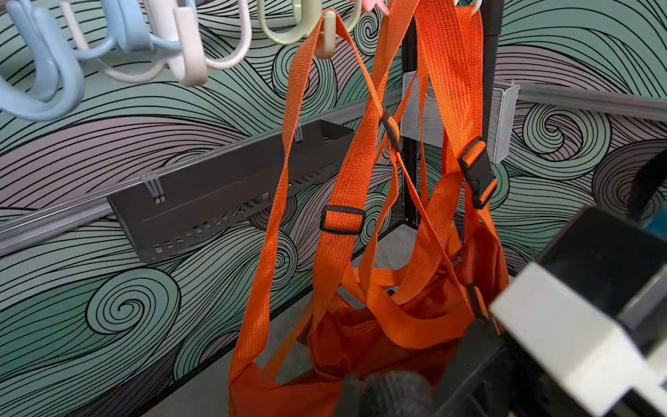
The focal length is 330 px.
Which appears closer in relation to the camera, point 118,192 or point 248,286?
point 118,192

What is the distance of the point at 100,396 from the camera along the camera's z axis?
650mm

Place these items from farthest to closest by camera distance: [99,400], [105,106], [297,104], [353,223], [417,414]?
[99,400] → [105,106] → [353,223] → [297,104] → [417,414]

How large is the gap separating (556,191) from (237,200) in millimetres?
690

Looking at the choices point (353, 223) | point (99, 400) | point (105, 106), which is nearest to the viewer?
point (353, 223)

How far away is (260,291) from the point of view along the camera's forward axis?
315 mm

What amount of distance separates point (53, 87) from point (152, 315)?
0.61 metres

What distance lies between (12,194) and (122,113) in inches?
6.56

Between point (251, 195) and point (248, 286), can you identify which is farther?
point (248, 286)

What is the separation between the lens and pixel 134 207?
0.54 metres

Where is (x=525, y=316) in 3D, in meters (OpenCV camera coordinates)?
(0.057, 0.030, 0.094)

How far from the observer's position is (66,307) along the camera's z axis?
0.57m

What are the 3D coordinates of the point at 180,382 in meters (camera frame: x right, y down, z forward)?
(-0.314, 0.338, 0.735)

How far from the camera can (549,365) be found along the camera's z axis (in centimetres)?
8.5

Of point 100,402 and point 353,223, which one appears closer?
point 353,223

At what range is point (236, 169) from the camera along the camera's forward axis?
63.1 centimetres

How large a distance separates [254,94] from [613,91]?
2.241ft

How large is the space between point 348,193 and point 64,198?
1.476 ft

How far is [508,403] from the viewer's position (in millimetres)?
177

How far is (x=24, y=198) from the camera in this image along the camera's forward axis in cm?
49.5

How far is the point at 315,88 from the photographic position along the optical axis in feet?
2.42

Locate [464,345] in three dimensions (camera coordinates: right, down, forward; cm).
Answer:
(7.1, 6.8, 17.3)
